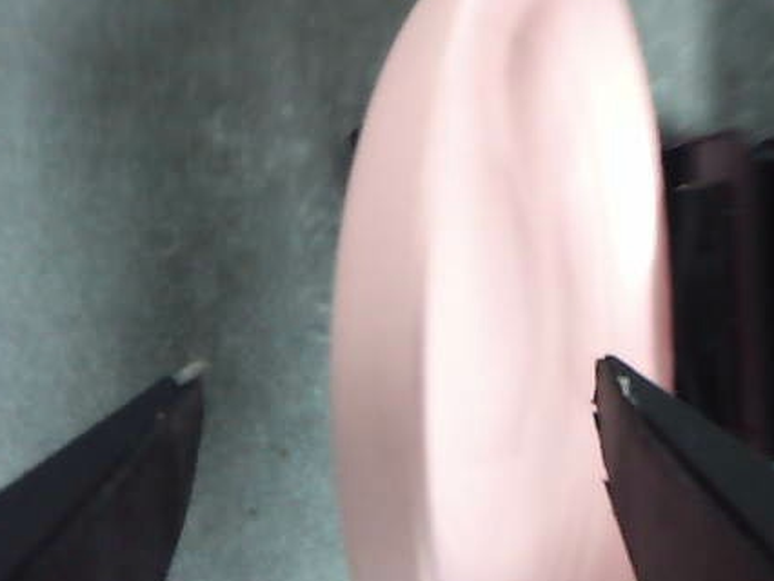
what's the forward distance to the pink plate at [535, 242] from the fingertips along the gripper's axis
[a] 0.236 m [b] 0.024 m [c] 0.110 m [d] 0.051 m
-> [c]
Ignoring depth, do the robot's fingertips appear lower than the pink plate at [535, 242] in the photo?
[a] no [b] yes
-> [b]
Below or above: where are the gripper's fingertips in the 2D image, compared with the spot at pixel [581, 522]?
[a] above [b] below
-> [a]
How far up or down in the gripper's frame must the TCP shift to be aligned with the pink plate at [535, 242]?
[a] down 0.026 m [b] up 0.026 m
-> [a]
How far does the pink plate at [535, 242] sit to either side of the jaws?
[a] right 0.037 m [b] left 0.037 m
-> [a]
